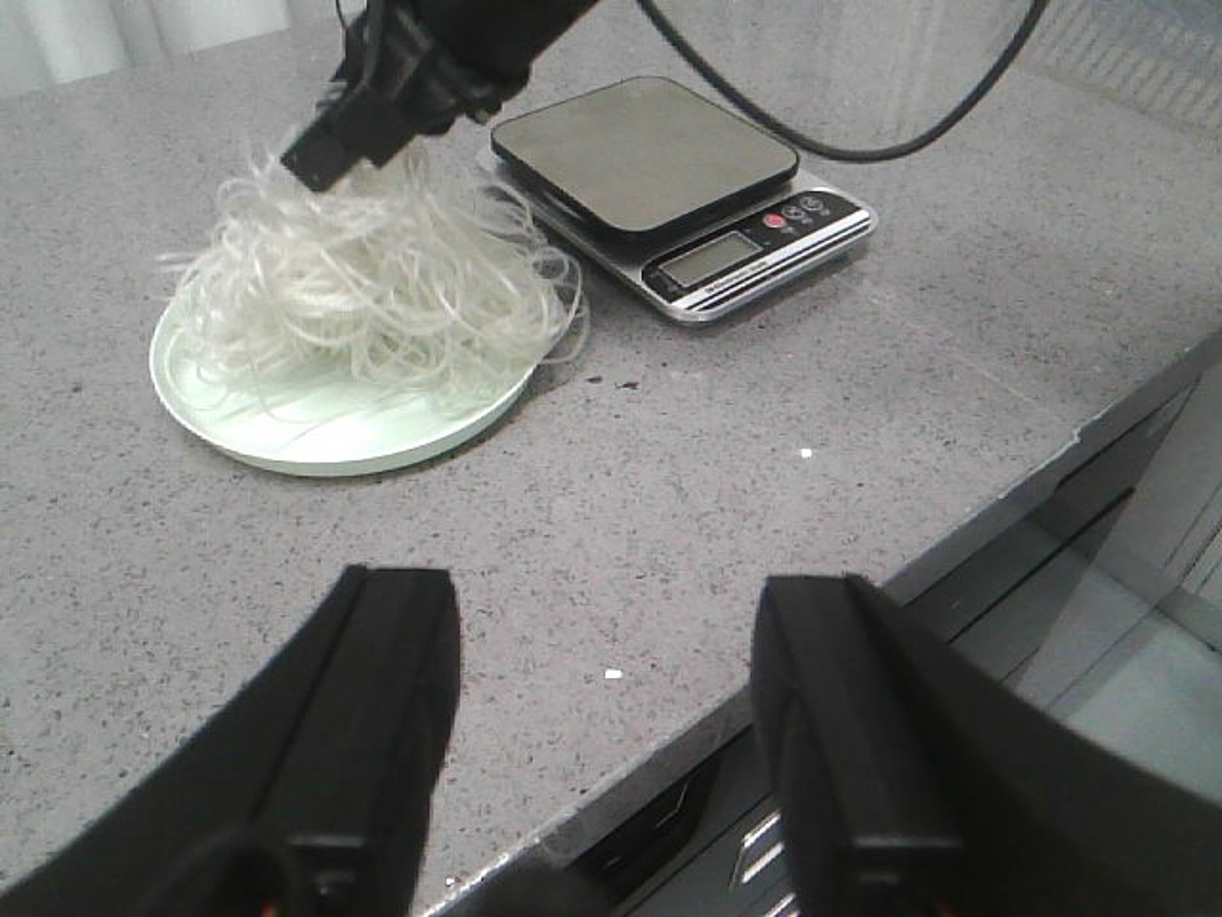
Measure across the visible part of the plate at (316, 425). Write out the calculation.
Real span ≈ 14.7 cm
Opposite edges: (151, 374), (478, 434)
Span in the image = √((478 - 151)² + (434 - 374)²) = 332 px
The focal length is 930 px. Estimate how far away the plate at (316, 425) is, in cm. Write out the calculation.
Distance from the camera = focal length · real span / span in the image = 930 · 14.7 / 332 = 41.2 cm
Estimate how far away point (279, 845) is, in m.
0.071
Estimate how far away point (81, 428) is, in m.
0.419
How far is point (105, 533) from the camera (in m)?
0.377
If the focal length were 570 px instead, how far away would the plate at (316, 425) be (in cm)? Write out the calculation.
Distance from the camera = focal length · real span / span in the image = 570 · 14.7 / 332 = 25.2 cm
